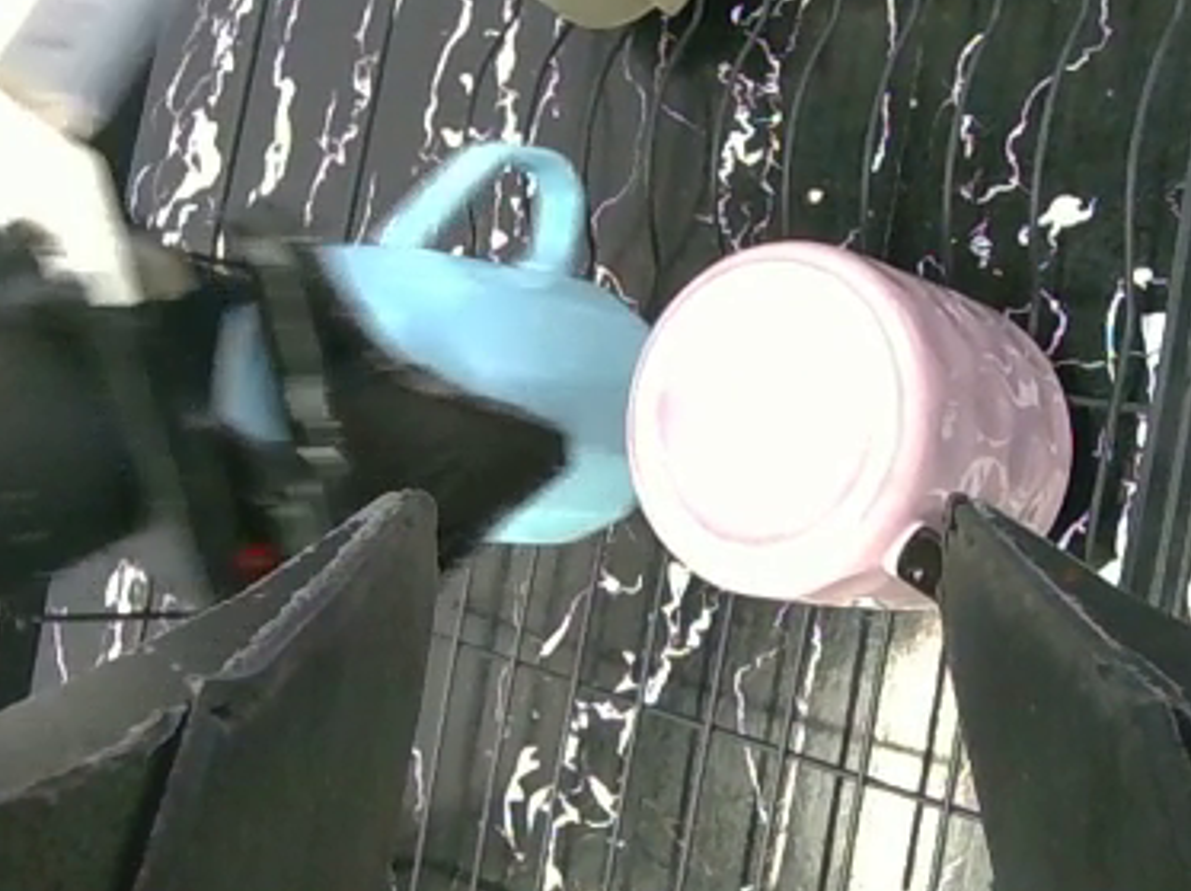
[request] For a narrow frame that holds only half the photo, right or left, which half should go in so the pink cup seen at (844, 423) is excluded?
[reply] left
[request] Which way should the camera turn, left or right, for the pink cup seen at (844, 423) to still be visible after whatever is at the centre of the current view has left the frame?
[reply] right
